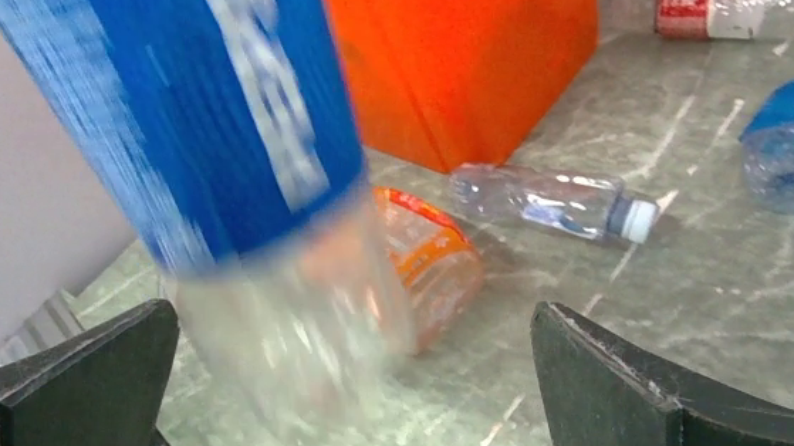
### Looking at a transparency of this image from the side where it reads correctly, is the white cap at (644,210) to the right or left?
Right

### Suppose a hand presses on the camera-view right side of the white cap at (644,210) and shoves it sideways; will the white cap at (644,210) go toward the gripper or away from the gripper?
Toward the gripper

